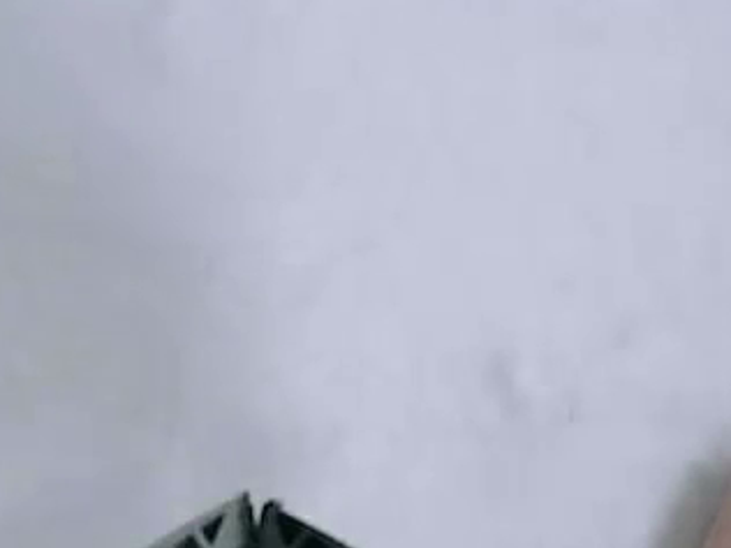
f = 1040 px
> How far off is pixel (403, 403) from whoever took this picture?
Its depth is about 138mm.
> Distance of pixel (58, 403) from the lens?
Close to 135mm.
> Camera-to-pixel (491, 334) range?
Somewhere near 138mm.
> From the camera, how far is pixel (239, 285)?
It's roughly 136mm from the lens.
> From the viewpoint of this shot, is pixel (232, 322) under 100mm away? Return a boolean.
false
